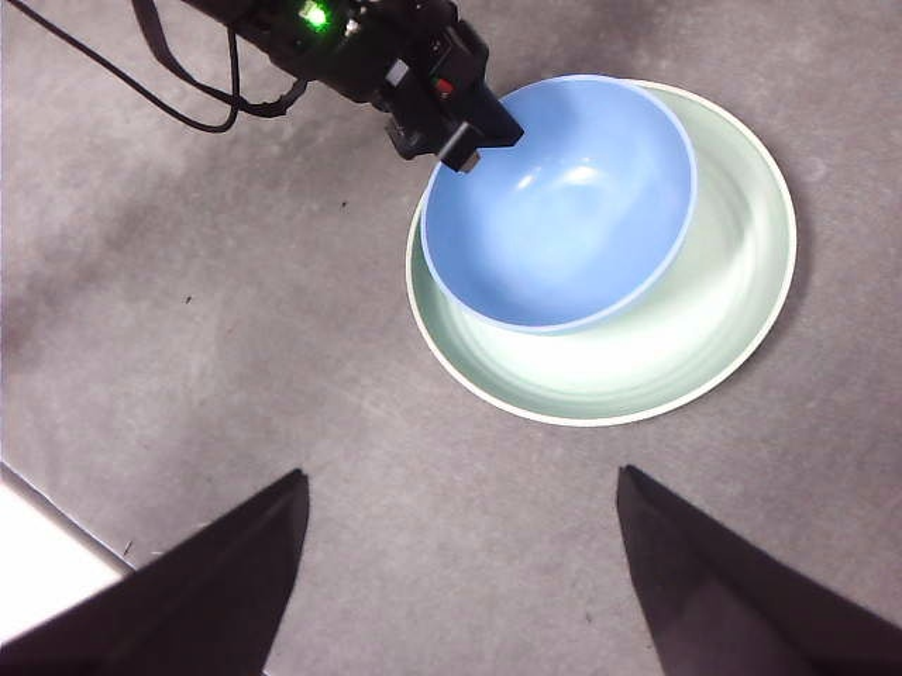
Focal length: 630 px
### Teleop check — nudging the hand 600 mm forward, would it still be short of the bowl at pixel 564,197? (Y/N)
N

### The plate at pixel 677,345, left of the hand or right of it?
right

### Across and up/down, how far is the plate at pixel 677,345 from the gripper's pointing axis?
10.9 cm to the right, 5.0 cm down

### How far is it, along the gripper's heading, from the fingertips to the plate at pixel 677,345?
19.6 cm

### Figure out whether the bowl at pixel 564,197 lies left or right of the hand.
right

